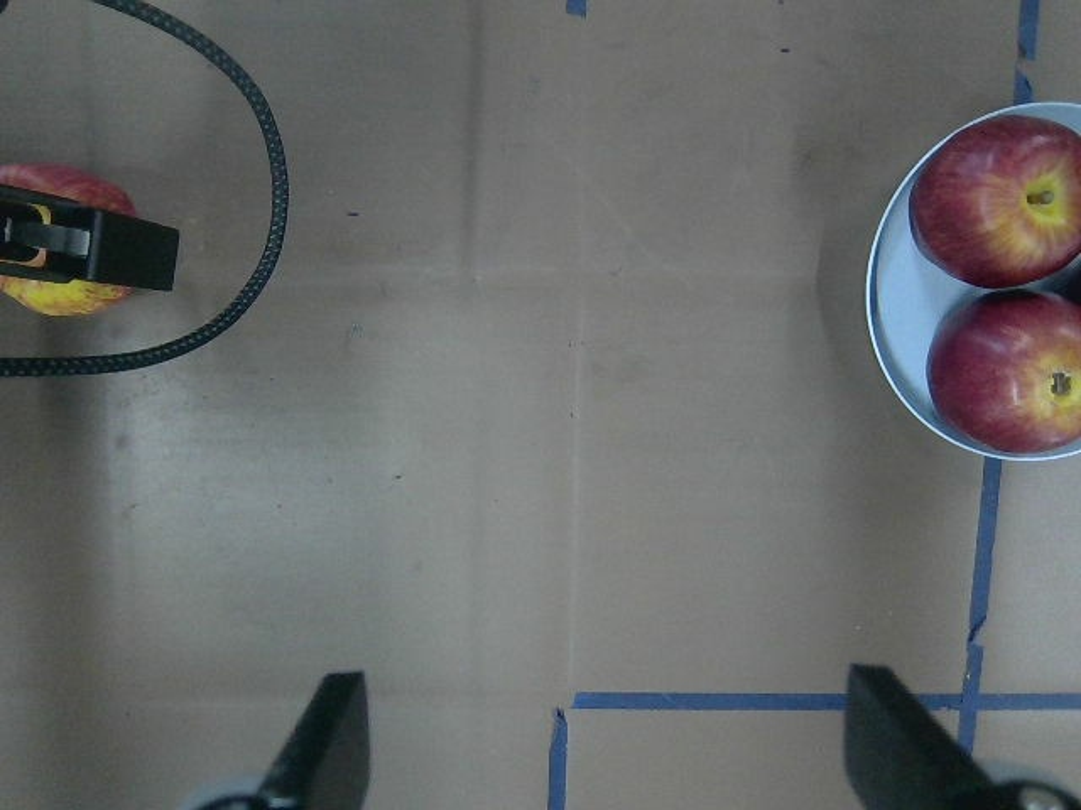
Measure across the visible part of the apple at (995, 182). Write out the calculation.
Physical span ≈ 7.7 cm
Edge pixels: (995, 117), (995, 287)
Span in pixels = 287 − 117 = 170 px
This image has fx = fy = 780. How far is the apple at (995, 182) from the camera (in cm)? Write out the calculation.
Distance = focal length × physical span ÷ span in pixels = 780 × 7.7 ÷ 170 = 35.3 cm
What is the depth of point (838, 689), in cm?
44.7
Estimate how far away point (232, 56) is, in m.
0.40
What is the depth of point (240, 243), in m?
0.41
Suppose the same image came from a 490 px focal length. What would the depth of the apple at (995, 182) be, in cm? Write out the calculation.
Distance = focal length × physical span ÷ span in pixels = 490 × 7.7 ÷ 170 = 22.2 cm
